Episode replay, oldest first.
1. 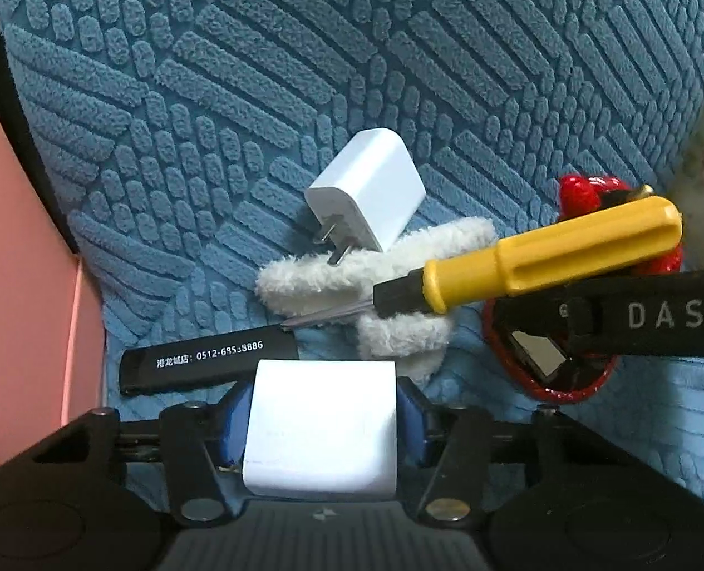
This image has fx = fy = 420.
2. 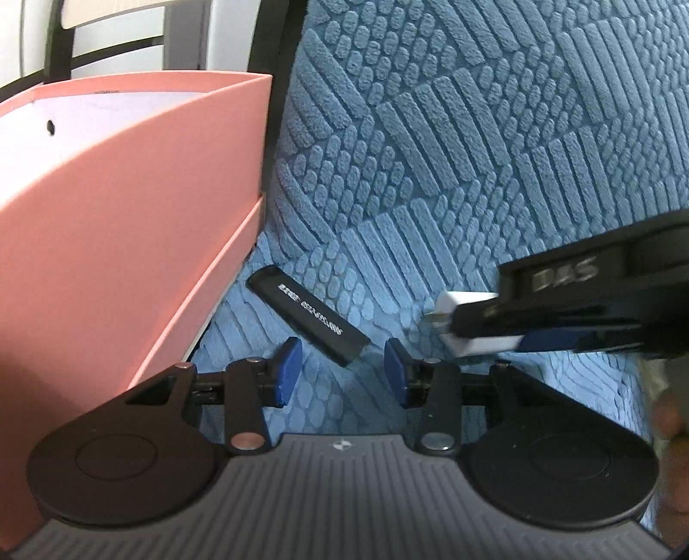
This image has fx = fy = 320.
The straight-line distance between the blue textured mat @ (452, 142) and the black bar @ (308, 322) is 13.4 centimeters.
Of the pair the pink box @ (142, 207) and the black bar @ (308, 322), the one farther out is the black bar.
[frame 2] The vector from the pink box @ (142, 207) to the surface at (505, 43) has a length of 19.8 centimeters.
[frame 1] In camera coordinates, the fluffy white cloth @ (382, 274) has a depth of 16.7 centimeters.
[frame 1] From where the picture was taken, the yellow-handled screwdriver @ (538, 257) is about 12.5 centimeters away.
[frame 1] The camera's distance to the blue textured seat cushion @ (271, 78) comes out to 13.8 centimeters.
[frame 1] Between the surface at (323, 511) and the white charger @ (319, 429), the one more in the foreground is the surface at (323, 511).
